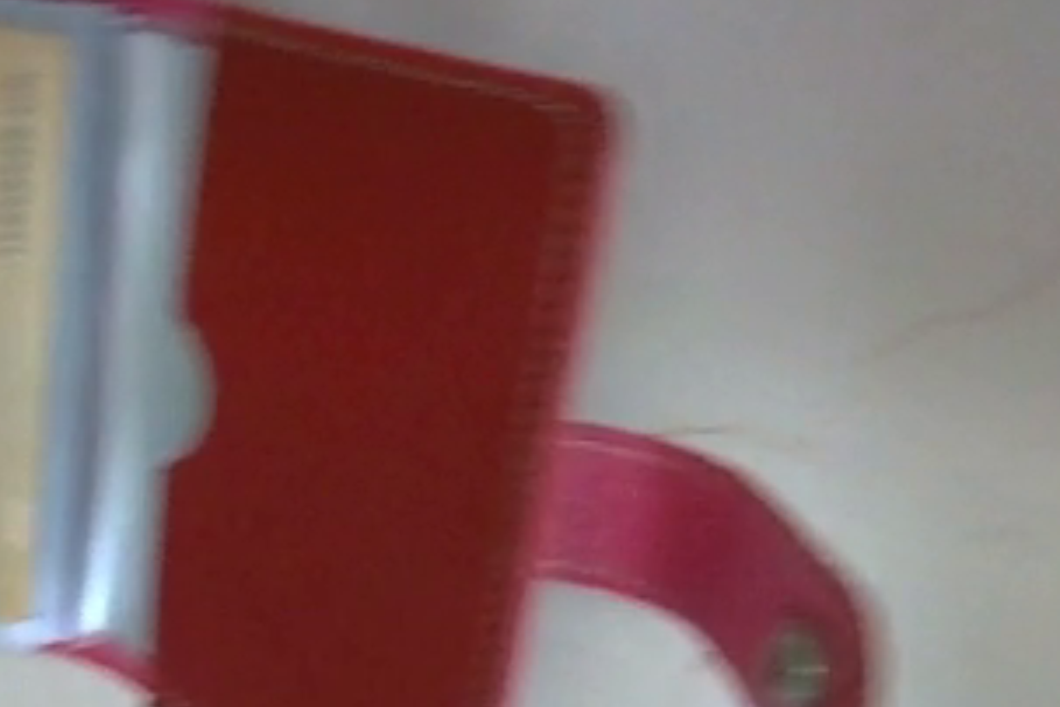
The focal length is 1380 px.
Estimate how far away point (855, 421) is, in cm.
18.0
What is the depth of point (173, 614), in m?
0.20
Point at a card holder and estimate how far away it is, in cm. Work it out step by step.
Pixel: (302, 470)
Endpoints: (137, 683), (288, 21)
Span in pixels = √((288 − 137)² + (683 − 21)²) = 679 px
Actual span ≈ 9.9 cm
Distance from the camera = focal length × actual span ÷ span in pixels = 1380 × 9.9 ÷ 679 = 20.1 cm
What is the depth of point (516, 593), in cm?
18.4
